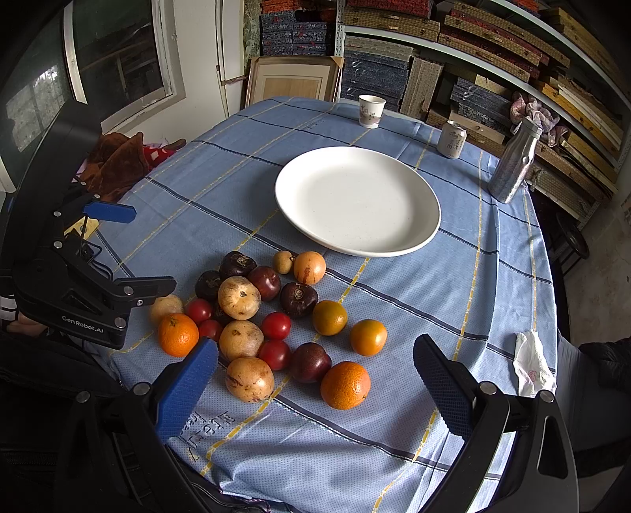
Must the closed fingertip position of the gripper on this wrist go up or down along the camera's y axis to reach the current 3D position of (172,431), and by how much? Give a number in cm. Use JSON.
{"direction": "down", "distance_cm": 2.4}

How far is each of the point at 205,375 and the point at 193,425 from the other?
123 millimetres

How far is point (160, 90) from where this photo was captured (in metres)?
0.897

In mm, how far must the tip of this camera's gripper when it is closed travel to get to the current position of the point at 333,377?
92

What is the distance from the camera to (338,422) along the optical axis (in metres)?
0.199

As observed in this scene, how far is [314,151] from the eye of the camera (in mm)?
401

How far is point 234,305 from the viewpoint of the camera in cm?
22.5

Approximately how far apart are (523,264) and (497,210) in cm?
13.7

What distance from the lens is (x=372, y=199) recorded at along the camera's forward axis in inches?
14.89

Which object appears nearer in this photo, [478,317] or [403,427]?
[403,427]

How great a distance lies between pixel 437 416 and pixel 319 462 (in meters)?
0.125

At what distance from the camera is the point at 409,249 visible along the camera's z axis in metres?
0.287

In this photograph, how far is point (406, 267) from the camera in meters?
0.315

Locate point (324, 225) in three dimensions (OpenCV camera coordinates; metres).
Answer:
(0.010, -0.062, 0.340)

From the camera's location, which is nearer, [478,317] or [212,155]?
[478,317]

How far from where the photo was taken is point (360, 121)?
56.9cm

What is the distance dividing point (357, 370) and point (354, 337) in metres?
0.040

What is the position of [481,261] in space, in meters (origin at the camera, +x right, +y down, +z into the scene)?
(0.263, -0.013, 0.325)

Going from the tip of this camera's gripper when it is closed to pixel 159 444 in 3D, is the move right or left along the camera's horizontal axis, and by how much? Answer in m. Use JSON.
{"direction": "left", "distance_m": 0.046}

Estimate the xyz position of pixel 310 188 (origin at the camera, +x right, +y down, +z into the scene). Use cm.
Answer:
(-1.2, -13.3, 38.4)

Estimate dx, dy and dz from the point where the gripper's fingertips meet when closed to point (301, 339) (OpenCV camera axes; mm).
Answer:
(-19, 39, 126)

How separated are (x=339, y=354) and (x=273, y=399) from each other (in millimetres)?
84

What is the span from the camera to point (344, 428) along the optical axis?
196mm

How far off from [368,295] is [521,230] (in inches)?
15.46

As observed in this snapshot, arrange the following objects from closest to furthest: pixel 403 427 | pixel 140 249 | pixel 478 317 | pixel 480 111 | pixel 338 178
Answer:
1. pixel 403 427
2. pixel 478 317
3. pixel 140 249
4. pixel 338 178
5. pixel 480 111

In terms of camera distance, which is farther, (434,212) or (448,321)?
(434,212)

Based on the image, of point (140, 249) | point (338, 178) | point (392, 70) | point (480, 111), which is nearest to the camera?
point (140, 249)
